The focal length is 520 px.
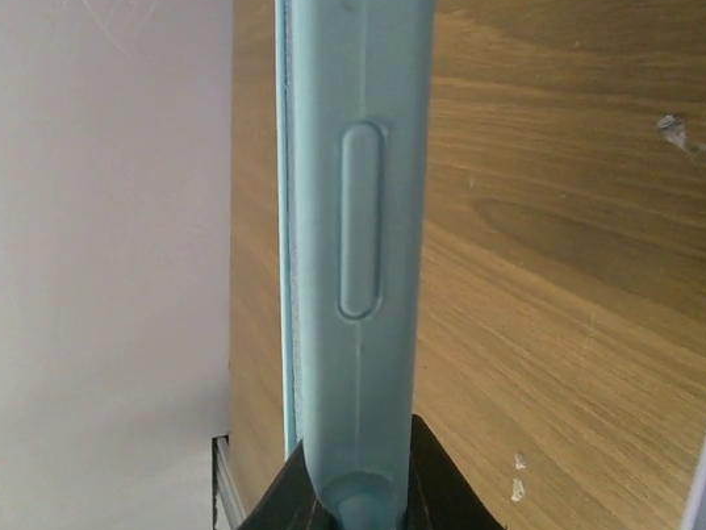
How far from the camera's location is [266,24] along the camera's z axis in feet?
1.292

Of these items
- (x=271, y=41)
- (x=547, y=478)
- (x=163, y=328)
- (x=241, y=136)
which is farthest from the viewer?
(x=163, y=328)

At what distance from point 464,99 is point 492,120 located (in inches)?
0.72

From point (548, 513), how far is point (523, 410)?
3.3 centimetres

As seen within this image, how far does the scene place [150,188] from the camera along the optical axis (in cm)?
55.4

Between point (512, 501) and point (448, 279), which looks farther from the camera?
point (448, 279)

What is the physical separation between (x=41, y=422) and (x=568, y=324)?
619 millimetres

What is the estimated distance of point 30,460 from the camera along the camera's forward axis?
0.591m

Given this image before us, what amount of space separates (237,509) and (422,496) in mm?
617

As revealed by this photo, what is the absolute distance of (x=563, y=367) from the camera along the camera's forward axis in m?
0.154

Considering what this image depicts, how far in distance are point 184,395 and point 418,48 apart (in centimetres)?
66.5

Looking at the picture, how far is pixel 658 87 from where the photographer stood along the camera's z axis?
0.122 m

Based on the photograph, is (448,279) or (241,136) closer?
(448,279)

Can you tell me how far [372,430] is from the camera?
0.054 metres

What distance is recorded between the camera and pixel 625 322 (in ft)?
0.440

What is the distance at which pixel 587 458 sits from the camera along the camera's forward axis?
0.485 ft

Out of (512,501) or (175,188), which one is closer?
(512,501)

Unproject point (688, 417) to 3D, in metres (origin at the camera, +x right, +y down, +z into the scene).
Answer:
(0.081, 0.037, 0.120)

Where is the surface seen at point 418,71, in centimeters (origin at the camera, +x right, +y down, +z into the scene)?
(0.6, -1.7, 4.5)

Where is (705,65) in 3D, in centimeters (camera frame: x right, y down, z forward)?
(7.9, -4.5, 11.2)

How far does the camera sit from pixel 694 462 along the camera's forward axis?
11.9 centimetres

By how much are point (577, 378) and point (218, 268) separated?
0.515 meters

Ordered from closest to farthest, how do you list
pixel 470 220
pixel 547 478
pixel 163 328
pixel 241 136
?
pixel 547 478, pixel 470 220, pixel 241 136, pixel 163 328
